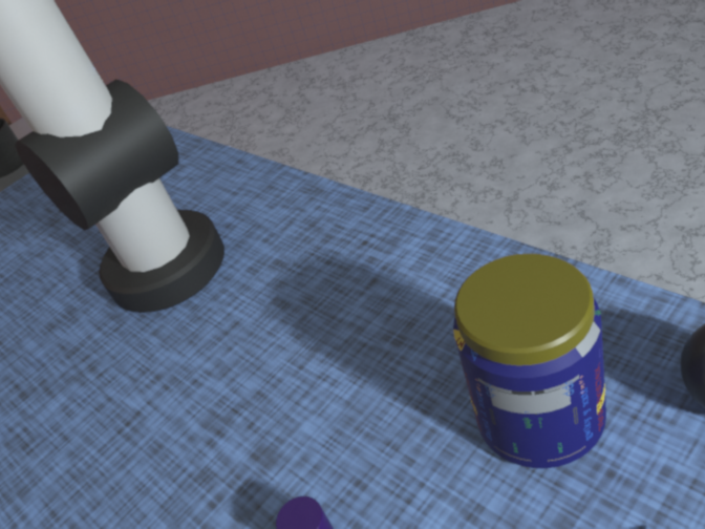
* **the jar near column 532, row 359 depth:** 40.4 centimetres
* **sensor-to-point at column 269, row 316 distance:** 66.4 centimetres
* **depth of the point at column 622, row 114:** 211.9 centimetres
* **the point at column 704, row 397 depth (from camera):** 44.8 centimetres
